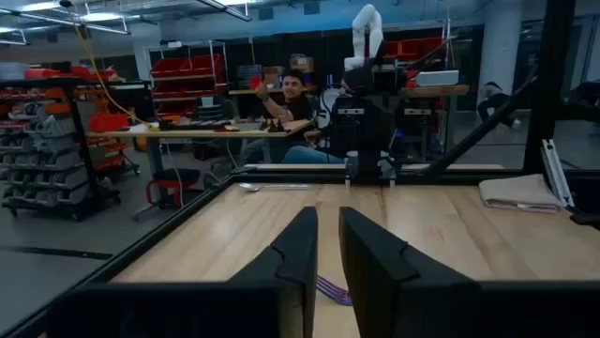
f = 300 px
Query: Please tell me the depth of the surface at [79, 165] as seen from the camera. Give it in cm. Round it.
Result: 273
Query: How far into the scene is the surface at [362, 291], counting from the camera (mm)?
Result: 81
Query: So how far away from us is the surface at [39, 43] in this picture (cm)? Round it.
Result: 464
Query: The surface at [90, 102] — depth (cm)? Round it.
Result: 271
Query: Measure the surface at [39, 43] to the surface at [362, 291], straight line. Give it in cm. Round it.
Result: 643
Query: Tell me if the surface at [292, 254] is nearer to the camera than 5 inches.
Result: yep
